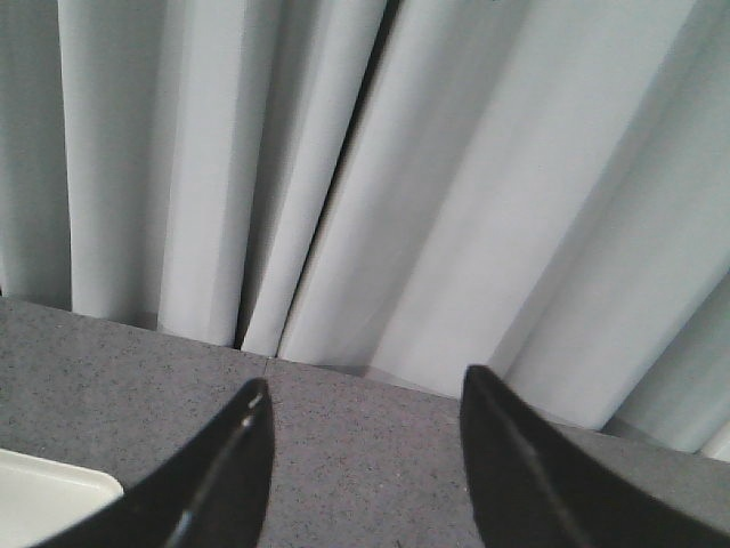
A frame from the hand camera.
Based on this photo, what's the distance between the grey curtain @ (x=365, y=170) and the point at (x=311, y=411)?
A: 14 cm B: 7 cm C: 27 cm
C
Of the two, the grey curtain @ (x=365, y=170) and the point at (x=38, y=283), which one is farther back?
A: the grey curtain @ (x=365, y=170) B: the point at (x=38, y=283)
B
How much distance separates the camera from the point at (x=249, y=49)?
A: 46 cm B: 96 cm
A
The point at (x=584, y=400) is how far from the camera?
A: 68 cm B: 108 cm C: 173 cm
A
